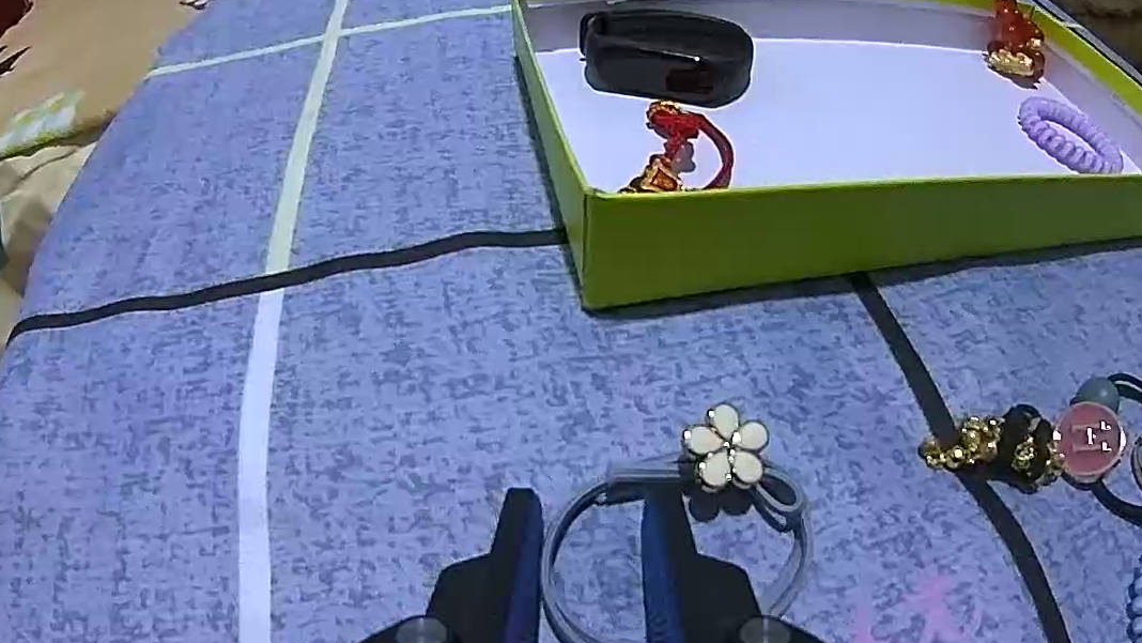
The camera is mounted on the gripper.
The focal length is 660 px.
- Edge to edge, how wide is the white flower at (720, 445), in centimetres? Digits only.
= 1.6
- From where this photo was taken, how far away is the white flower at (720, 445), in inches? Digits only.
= 4.8
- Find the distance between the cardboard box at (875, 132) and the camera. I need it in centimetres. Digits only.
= 21.7
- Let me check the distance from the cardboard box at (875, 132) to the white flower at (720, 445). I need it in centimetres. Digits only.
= 15.7
